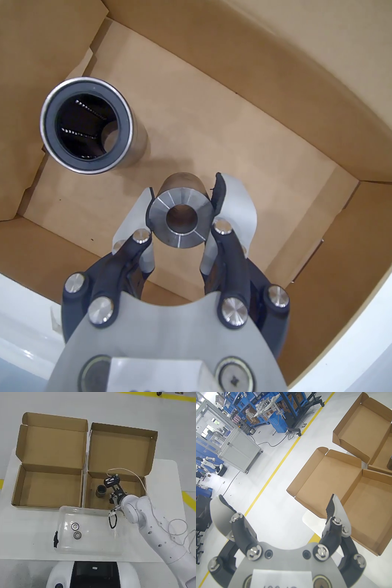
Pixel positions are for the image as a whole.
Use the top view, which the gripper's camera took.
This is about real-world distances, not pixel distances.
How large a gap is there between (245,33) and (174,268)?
19.6cm

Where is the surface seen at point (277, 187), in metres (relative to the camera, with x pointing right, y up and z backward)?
(0.079, 0.009, -0.179)

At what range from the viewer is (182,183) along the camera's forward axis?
107 millimetres

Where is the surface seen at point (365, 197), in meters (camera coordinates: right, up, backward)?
(0.164, -0.001, -0.178)

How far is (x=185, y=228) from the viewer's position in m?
0.107

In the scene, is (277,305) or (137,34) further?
(137,34)

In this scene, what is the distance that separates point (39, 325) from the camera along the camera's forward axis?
0.184m

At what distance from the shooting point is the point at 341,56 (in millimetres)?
88

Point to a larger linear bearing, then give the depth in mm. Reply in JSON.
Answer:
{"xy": [86, 126], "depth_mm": 119}

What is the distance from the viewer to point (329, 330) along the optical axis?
0.151 m

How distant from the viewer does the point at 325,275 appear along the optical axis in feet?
0.586

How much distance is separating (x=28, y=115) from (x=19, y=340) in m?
0.270

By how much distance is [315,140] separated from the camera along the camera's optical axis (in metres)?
0.158

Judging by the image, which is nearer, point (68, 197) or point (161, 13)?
point (161, 13)

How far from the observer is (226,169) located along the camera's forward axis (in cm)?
16.9

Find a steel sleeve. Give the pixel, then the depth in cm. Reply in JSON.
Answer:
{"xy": [181, 218], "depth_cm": 10.9}

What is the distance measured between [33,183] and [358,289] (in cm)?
30.1

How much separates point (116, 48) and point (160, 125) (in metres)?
0.073
